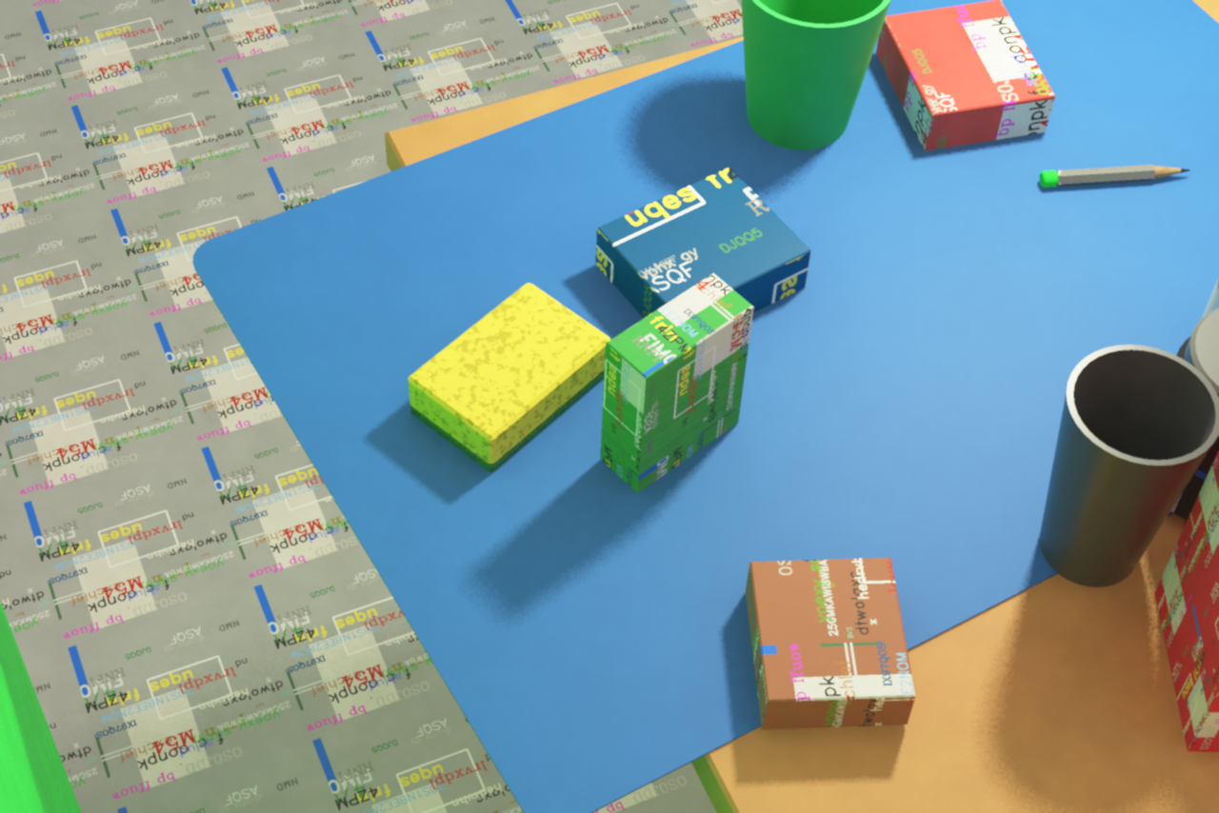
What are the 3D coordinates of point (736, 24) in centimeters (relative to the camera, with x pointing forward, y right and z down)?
(226.6, 14.6, -43.8)

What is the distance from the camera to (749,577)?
94.2cm

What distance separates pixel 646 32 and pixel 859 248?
1198mm

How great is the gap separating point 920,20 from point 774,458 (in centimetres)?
32.6

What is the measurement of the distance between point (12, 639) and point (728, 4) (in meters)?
1.25

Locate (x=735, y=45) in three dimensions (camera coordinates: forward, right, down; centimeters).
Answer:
(121.0, 7.7, -22.1)

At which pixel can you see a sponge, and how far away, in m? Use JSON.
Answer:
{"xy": [509, 376], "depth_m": 1.003}

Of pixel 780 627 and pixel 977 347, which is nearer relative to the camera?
pixel 780 627

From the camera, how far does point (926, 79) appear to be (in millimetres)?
1151

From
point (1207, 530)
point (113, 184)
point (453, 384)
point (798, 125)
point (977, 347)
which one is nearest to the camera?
point (1207, 530)

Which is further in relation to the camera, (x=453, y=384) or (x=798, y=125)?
(x=798, y=125)

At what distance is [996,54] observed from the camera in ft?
3.83

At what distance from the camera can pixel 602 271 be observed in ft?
3.57

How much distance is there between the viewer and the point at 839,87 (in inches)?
43.77

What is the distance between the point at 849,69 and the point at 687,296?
0.724ft

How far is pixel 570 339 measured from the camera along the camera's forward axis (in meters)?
1.02

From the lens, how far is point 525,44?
2.23 m

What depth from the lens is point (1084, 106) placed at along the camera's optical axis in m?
1.19

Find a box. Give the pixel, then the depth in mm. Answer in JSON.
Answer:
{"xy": [829, 644], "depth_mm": 913}
